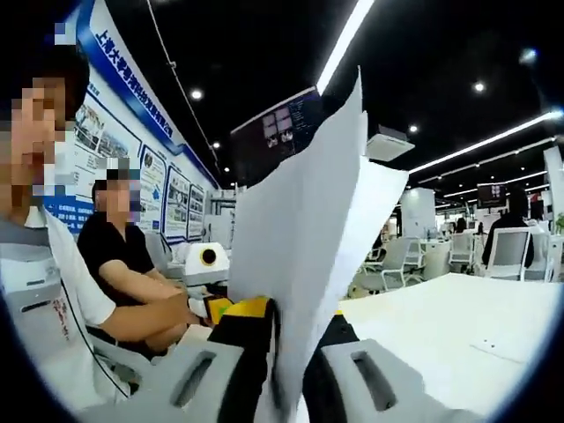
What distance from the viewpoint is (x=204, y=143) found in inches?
146.92

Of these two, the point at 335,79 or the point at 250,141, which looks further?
the point at 335,79

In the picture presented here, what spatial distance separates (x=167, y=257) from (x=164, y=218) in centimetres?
65.4

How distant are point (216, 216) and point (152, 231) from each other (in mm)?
2647

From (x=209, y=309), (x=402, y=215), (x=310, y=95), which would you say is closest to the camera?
(x=209, y=309)

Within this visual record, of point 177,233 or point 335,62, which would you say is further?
point 177,233

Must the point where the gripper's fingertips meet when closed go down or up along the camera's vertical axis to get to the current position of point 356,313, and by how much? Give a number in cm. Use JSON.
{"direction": "down", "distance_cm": 23.7}

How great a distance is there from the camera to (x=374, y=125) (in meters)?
2.655

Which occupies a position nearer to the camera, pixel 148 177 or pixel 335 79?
pixel 148 177

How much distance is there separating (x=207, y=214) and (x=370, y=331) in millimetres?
4895

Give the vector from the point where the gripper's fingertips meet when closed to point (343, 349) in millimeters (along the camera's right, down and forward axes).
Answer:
(19, 11, -58)

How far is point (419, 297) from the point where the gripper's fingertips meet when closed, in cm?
64.3

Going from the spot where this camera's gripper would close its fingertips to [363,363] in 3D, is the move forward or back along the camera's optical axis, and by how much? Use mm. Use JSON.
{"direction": "back", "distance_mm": 67}

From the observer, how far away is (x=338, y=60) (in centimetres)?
126.1

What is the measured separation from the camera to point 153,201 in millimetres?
1941

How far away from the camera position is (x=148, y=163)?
5.671 ft

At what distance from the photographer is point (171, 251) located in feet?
7.348

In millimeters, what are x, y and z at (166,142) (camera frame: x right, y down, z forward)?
(-1619, -1007, 2101)

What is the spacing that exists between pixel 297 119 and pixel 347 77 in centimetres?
201.6

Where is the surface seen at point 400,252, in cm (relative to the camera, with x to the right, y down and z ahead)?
(141.8, 46.3, 186.4)

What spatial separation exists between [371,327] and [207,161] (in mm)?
4846

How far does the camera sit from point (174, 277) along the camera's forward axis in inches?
72.87

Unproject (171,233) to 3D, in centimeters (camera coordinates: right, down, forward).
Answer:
(-172.4, 29.8, 251.0)

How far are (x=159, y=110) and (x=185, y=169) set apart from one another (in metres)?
1.378

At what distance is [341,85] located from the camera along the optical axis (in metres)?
2.065

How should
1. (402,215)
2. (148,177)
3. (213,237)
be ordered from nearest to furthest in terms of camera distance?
(148,177)
(213,237)
(402,215)

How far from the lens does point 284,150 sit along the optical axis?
2.658ft
